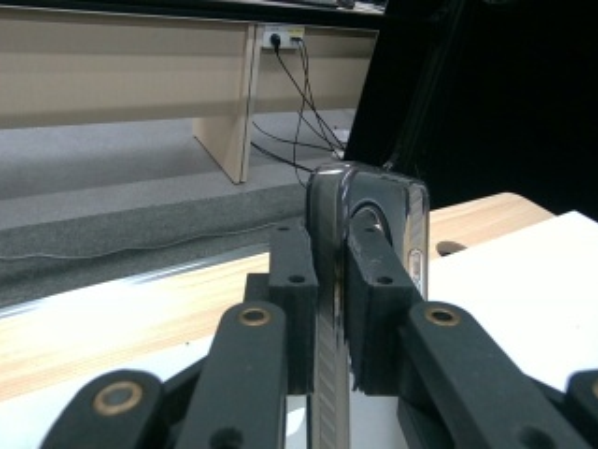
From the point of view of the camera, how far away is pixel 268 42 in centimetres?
147.4

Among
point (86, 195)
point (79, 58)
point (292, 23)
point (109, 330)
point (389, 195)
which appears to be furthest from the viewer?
point (86, 195)

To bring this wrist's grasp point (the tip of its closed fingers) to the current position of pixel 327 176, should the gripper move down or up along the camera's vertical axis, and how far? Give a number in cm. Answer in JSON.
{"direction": "up", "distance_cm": 2.0}

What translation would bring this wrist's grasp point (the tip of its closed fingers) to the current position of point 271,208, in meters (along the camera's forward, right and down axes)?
(1.611, -0.123, -0.075)

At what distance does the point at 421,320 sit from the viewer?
0.233ft

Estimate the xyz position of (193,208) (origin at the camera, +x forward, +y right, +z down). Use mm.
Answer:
(1637, -429, -64)

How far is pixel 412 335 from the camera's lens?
7.0 cm

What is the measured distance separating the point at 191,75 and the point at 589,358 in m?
1.419

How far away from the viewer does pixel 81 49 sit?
124.5 cm

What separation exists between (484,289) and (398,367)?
39.7cm

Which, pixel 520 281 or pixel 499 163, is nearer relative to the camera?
pixel 520 281

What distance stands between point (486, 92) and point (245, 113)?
0.873 m

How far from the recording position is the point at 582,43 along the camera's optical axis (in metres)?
1.053

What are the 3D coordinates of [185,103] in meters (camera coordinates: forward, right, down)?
(1.507, -0.424, -0.452)

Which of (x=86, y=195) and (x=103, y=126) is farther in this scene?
(x=103, y=126)

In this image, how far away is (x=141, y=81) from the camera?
1384 millimetres

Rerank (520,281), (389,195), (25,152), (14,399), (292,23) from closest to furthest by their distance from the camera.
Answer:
(389,195), (14,399), (520,281), (292,23), (25,152)

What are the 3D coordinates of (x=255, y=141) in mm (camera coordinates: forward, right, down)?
(2175, -237, -446)

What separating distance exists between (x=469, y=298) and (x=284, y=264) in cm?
37.8

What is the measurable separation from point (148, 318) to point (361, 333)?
318mm

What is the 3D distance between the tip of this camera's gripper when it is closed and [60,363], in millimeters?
292

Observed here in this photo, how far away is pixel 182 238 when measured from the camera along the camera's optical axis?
1474 millimetres

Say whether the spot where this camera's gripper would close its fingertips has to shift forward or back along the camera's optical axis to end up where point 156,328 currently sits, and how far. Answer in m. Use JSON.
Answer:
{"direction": "forward", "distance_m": 0.237}

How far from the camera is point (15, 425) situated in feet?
0.814

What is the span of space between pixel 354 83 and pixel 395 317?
1801 millimetres

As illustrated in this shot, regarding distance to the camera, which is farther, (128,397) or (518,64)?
(518,64)

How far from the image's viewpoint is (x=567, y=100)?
110.3 cm
